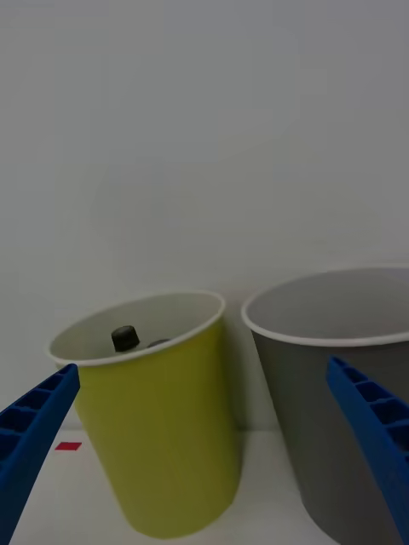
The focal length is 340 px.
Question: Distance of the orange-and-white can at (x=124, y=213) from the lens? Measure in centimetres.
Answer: no orange-and-white can in view

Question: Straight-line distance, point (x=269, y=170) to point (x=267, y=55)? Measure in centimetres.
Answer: 11.9cm

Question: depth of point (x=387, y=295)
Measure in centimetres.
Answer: 37.5cm

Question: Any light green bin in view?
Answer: yes

